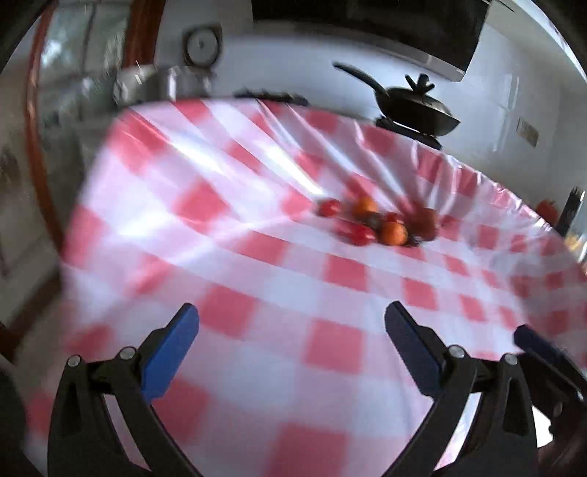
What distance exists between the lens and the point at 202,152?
23.1cm

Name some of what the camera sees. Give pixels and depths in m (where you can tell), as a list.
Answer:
- red-and-white checked tablecloth [257,264]: 0.271 m
- white appliance [202,44]
- steel pot [161,84]: 0.629 m

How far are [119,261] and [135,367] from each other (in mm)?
168

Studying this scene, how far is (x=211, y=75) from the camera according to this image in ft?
2.629

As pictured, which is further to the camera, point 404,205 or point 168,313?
point 404,205

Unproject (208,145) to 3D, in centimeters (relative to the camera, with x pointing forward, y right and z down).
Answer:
(24.6, -10.3, -11.8)

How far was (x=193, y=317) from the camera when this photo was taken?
0.103 metres

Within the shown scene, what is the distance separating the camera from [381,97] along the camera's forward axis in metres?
0.527

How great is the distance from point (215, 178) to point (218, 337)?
17.4 centimetres

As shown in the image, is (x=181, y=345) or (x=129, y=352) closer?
(x=129, y=352)

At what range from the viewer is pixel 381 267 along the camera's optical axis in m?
0.308

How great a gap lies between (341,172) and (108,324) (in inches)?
16.82

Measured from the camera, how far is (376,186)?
0.405 m

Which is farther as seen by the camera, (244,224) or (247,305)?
(244,224)

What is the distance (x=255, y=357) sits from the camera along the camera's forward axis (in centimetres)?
17.8

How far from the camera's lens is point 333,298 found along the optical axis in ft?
0.813

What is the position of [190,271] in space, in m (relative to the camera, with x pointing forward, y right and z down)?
(0.241, -0.118, 0.034)

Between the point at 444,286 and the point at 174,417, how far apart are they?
15.10 inches
